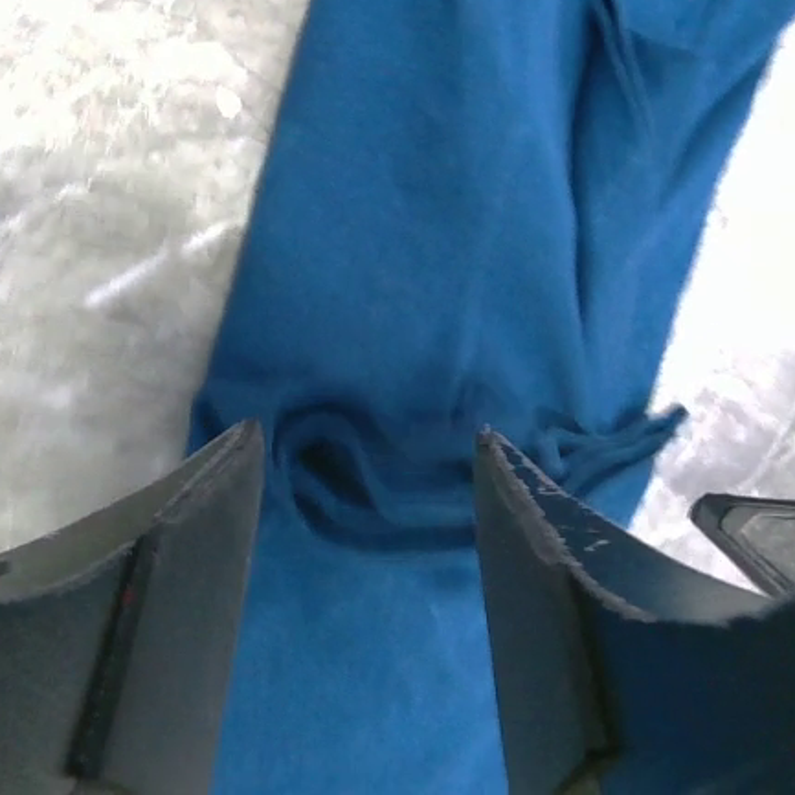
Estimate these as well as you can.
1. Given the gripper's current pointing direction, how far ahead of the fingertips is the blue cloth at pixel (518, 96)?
Estimated 13.1 cm.
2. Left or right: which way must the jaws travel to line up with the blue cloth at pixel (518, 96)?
My answer: right.
